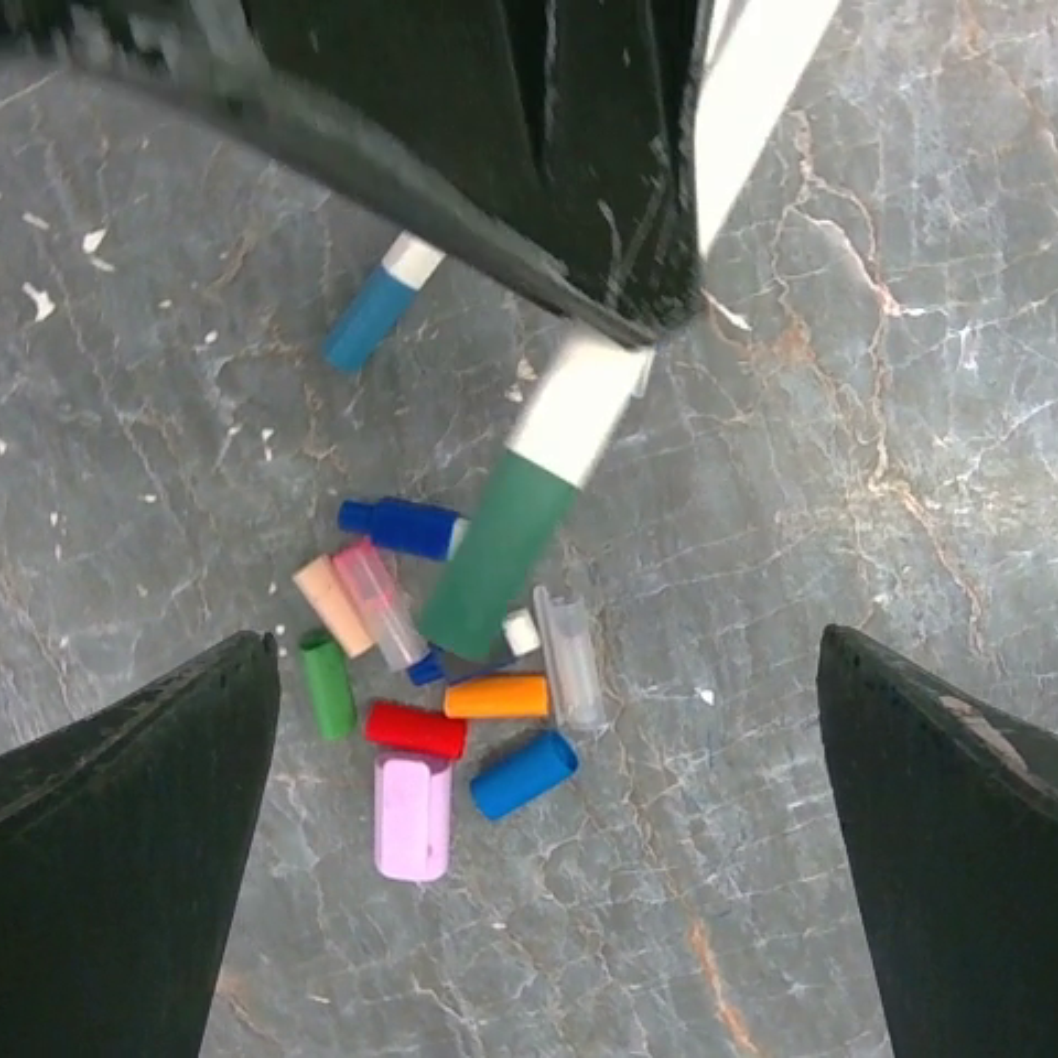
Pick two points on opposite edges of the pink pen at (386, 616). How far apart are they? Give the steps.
Real span ≈ 3.9 cm
Edge pixels: (346, 546), (414, 663)
Apparent span = √((414 - 346)² + (663 - 546)²) = 135 px
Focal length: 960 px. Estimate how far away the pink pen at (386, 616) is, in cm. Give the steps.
Distance = focal length × real span / apparent span = 960 × 3.9 / 135 = 27.7 cm
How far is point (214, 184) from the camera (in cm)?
26.2
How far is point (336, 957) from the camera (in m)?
0.323
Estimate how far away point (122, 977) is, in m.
0.095
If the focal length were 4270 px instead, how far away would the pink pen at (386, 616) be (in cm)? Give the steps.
Distance = focal length × real span / apparent span = 4270 × 3.9 / 135 = 123.4 cm
